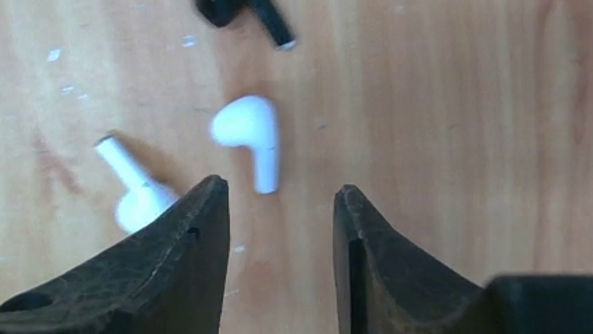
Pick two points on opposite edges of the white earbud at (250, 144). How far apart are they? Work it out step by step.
Physical size ≈ 1.6 cm
Edge pixels: (225, 146), (278, 143)
Size in the image = √((278 − 225)² + (146 − 143)²) = 53 px
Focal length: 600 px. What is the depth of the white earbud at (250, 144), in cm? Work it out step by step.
Distance from the camera = focal length × physical size / size in the image = 600 × 1.6 / 53 = 18.1 cm
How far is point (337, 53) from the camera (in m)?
0.174
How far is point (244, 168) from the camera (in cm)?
18.5
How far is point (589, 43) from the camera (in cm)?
17.2
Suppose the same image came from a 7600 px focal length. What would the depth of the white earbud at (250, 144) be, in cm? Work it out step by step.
Distance from the camera = focal length × physical size / size in the image = 7600 × 1.6 / 53 = 229.4 cm
